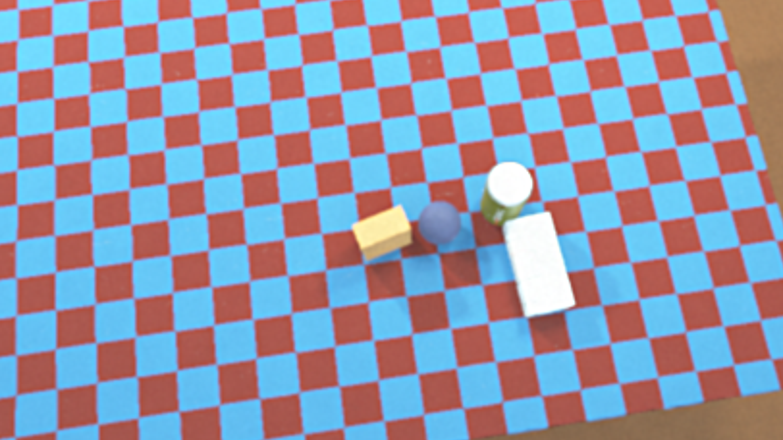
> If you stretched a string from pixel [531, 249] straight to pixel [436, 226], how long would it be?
15 centimeters
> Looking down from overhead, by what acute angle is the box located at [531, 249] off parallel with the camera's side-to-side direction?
78 deg
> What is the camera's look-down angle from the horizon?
75 deg
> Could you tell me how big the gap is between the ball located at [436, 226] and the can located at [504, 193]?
4 centimeters
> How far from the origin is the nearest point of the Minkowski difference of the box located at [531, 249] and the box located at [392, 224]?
15 centimeters
